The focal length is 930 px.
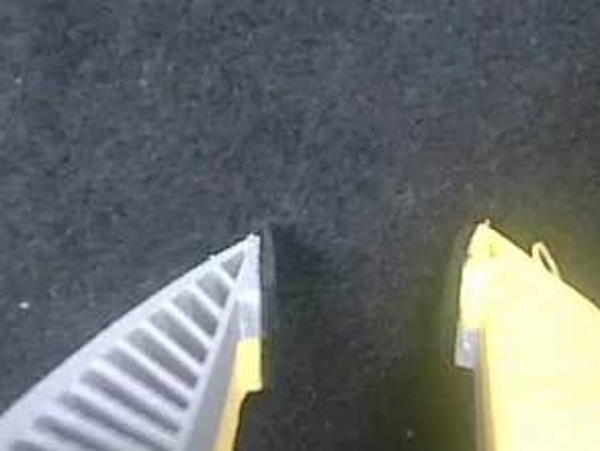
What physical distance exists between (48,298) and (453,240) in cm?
5.5

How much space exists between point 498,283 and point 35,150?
0.06m

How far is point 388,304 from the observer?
5.04 inches

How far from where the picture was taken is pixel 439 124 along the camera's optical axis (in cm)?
11.9

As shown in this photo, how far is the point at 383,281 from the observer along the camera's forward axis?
0.13 meters

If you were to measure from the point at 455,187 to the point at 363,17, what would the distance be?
0.03 m

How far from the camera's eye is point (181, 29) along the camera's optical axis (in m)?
0.12

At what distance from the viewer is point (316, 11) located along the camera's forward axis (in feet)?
0.38

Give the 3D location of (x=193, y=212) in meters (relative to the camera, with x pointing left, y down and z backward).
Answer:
(0.014, -0.002, -0.123)

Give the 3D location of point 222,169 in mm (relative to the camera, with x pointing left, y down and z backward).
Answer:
(10, -7, -121)

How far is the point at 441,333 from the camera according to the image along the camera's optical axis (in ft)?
0.43

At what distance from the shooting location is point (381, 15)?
0.12 m

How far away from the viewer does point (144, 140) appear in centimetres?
12.1

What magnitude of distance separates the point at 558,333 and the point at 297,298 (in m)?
0.04

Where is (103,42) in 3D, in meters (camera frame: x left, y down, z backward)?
(0.025, -0.023, -0.119)

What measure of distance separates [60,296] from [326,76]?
0.152 feet

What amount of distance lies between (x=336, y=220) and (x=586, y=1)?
1.70 inches

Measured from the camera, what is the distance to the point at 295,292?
127 mm
